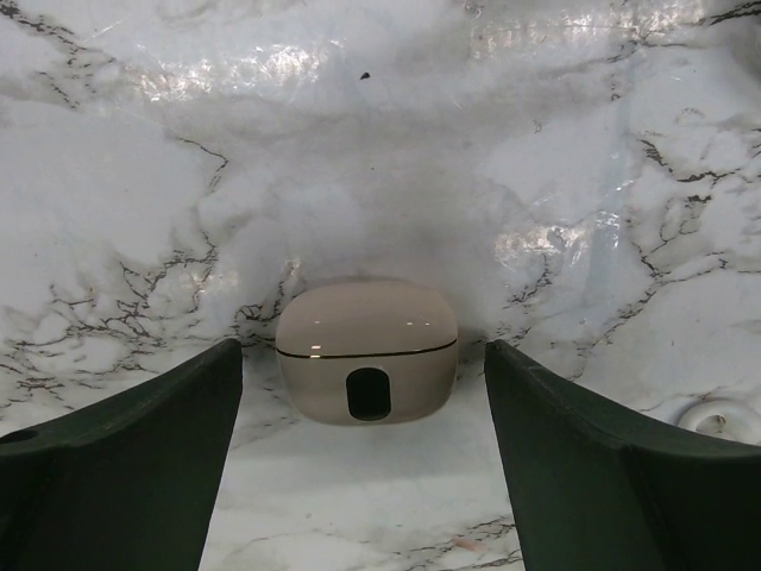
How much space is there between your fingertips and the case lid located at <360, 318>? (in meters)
about 0.023 m
